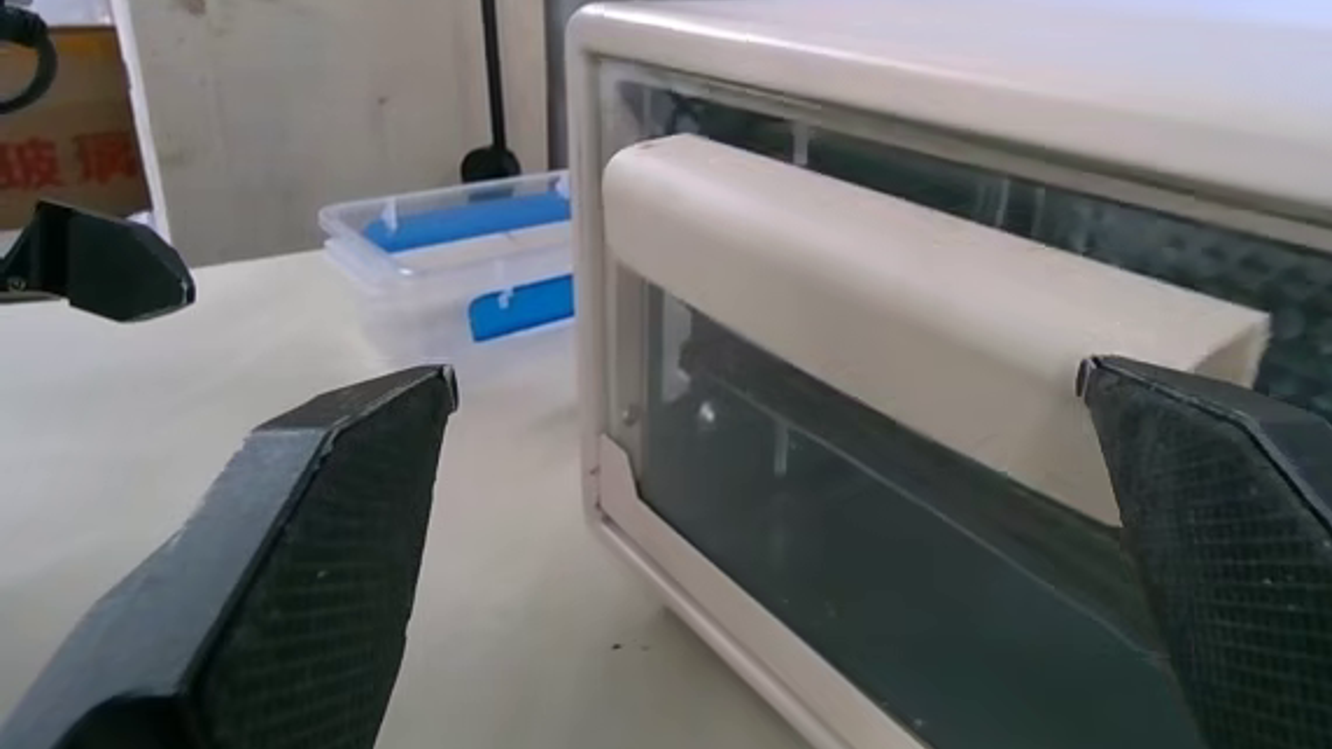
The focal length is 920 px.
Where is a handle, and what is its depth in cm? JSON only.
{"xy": [934, 334], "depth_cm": 13.0}
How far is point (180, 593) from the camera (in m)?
0.06
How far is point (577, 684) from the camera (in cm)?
27.3
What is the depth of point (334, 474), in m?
0.07
